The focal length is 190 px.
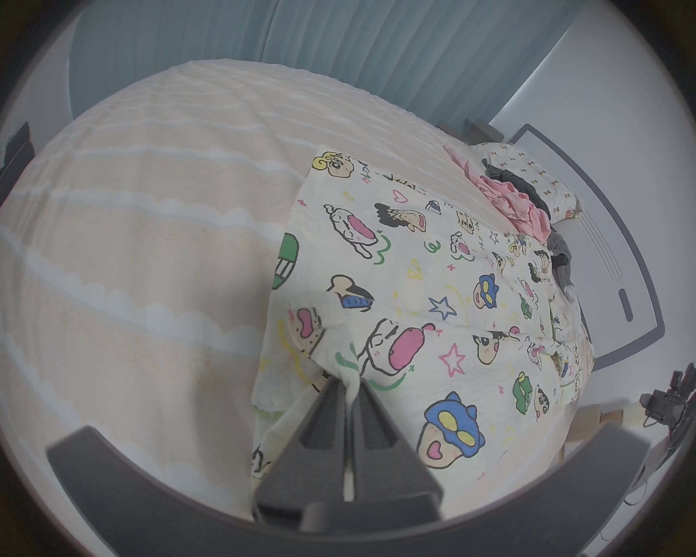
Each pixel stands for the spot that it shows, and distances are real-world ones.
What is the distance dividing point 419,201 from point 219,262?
8.84 inches

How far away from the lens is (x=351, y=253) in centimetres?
13.0

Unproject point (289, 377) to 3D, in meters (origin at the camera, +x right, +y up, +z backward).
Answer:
(-0.029, -0.049, -0.085)

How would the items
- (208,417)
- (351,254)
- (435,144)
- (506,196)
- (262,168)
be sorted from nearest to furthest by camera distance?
(208,417), (351,254), (262,168), (506,196), (435,144)

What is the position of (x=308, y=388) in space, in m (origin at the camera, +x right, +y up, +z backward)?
(-0.019, -0.054, -0.083)

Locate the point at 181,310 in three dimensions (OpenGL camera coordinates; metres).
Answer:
(-0.090, -0.017, -0.080)

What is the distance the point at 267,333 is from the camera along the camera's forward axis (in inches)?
3.61

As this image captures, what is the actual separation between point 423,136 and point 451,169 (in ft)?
0.64

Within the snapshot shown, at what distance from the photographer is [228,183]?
0.422 feet

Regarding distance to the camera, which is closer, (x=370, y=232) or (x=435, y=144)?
(x=370, y=232)

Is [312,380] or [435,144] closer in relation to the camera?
[312,380]

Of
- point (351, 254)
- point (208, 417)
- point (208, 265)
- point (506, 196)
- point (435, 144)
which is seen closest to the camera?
point (208, 417)

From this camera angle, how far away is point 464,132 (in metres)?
1.15

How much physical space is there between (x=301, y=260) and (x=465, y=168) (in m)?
0.61

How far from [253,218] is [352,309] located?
9.5 cm

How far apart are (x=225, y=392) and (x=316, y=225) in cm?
11.6

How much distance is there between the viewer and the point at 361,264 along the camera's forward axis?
0.422 feet

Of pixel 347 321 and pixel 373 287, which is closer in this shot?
pixel 347 321

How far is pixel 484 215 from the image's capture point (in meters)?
0.34

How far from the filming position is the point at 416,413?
3.30 inches

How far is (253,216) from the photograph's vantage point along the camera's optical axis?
124mm

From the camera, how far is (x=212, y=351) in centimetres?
7.9

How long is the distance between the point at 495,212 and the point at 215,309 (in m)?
0.60
